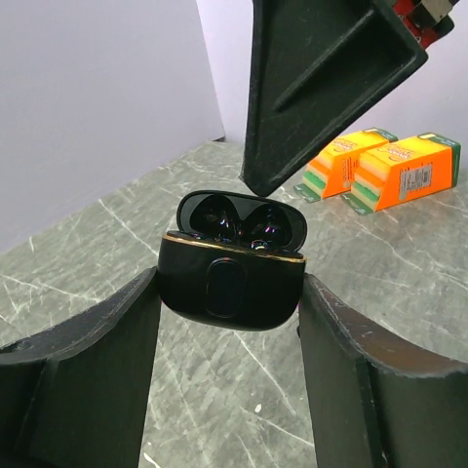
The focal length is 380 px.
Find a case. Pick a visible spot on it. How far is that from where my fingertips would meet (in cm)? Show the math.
Where the fingertips would meet: pixel (233, 281), depth ≈ 14.9 cm
Case: pixel (230, 277), depth ≈ 13.1 cm
Forward = object depth - fingertip depth = 13.1 - 14.9 = -1.8 cm
Right of the fingertips ≈ 0.0 cm
Down from the fingertips ≈ -0.4 cm
Straight-line distance = √(forward² + right² + down²) = √((-1.8)² + 0.0² + (-0.4)²) = 1.8 cm
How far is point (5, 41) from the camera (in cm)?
59.1
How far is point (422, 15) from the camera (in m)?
0.13
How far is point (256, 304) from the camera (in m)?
0.13
